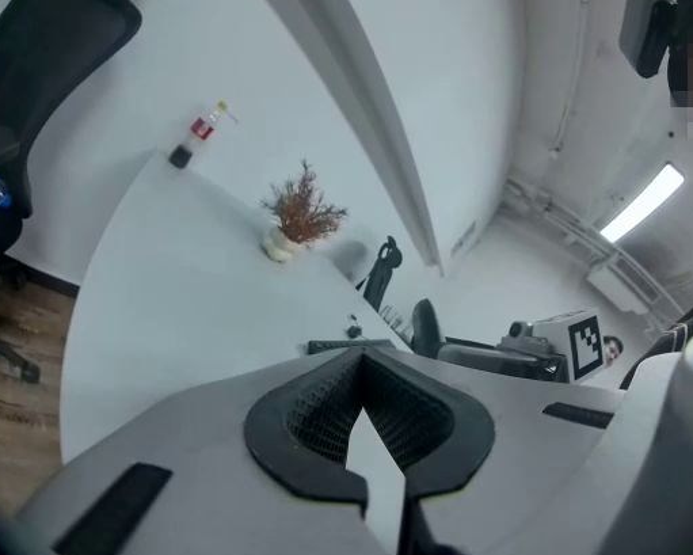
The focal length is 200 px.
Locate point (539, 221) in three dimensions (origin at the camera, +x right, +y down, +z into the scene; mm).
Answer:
(3040, -794, 2391)

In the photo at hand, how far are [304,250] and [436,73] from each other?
1.05m

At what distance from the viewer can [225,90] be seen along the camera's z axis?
0.44 meters

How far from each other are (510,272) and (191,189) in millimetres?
3722

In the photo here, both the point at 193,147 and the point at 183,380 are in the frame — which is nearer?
the point at 183,380

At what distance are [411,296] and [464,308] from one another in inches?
33.81

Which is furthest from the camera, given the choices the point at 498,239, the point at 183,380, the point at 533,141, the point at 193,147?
the point at 498,239

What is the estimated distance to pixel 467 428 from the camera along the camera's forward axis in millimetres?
46

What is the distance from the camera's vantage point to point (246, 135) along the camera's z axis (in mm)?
579

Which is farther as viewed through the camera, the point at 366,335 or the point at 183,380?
the point at 366,335

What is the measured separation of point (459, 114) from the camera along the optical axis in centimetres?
86.8

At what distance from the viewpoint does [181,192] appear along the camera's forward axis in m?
0.42

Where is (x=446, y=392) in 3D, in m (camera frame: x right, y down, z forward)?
(0.034, 0.041, 0.063)

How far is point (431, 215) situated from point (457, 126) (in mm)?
672

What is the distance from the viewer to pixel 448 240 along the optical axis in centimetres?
210.0

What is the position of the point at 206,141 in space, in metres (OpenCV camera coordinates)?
(-0.474, -0.433, 0.521)

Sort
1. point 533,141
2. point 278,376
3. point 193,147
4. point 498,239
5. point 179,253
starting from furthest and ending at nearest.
point 498,239 > point 533,141 > point 193,147 > point 179,253 > point 278,376

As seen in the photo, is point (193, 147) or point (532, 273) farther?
point (532, 273)

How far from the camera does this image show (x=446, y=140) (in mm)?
968

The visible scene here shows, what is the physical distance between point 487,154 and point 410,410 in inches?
83.43

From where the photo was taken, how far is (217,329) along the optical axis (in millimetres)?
257

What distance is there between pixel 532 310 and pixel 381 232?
2.78 meters

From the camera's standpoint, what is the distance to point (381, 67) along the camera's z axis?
0.50 metres
